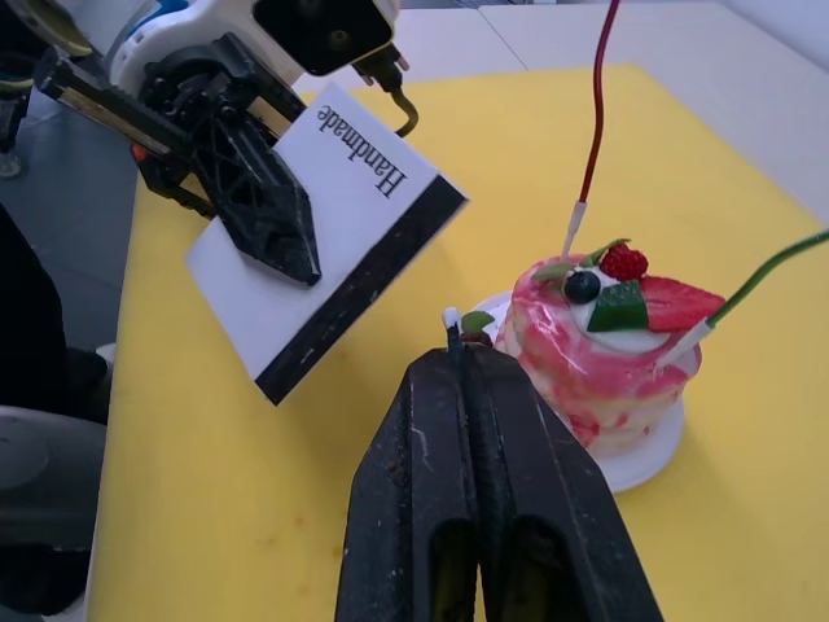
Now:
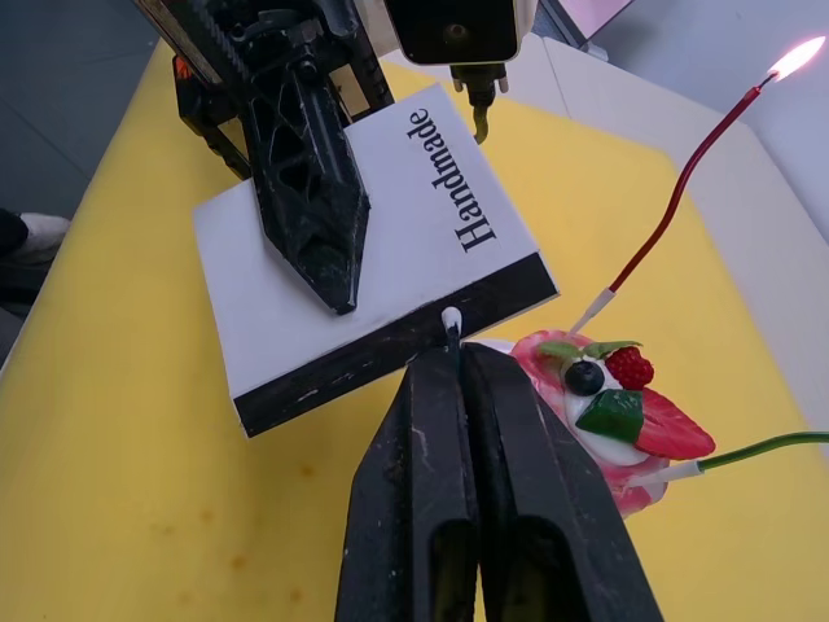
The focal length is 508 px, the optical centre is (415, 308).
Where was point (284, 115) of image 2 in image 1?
[220, 154]
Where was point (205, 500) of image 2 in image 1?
[294, 508]
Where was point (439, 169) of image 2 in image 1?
[350, 145]
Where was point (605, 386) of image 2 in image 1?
[602, 287]
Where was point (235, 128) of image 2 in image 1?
[193, 182]
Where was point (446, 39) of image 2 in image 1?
[332, 46]
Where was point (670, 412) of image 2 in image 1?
[676, 289]
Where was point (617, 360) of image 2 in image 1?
[608, 261]
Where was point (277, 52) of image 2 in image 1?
[202, 109]
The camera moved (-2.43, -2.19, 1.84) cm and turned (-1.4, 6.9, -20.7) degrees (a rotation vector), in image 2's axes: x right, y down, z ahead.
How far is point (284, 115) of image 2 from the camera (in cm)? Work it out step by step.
In image 1: (220, 154)
Lens distortion: small
Corrected for the turn = (220, 154) rotated by (1.4, -6.9, 20.7) degrees = (220, 59)
Shift in x = 220 − 284 = -64 px
Pixels from centre = 220 − 415 = -195 px
Depth = (focal length × move right − pixels from centre × move ahead) ÷ shift = (508 × (-2.43) − (-195) × 1.84) ÷ (-64) = (-1234.44 − (-358.8)) ÷ (-64) = -875.64 ÷ (-64) = 13.7 cm
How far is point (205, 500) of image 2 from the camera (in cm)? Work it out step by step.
In image 1: (294, 508)
Lens distortion: small
Corrected for the turn = (294, 508) rotated by (1.4, -6.9, 20.7) degrees = (166, 434)
Shift in y = 434 − 500 = -66 px
Pixels from centre = 434 − 308 = 126 px
Depth = (focal length × move down − pixels from centre × move ahead) ÷ shift = (508 × (-2.19) − 126 × 1.84) ÷ (-66) = (-1112.52 − 231.84) ÷ (-66) = -1344.36 ÷ (-66) = 20.4 cm
